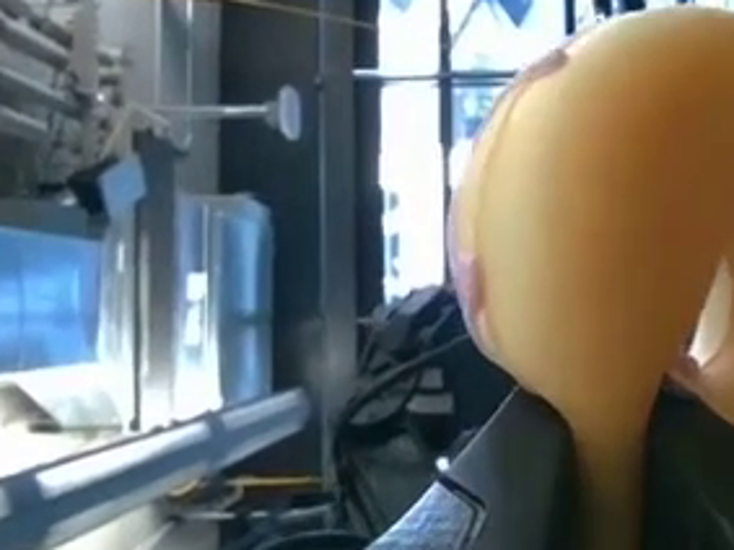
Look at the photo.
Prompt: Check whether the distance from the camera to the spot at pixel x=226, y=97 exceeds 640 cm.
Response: Nope

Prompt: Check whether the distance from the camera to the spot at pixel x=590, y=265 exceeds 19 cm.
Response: Nope

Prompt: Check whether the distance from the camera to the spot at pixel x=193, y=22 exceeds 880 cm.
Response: Nope

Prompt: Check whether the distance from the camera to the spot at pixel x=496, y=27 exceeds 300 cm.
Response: Yep

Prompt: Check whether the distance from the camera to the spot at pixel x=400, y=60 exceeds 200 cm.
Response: Yep

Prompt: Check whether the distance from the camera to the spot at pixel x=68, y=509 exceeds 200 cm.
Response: Yep

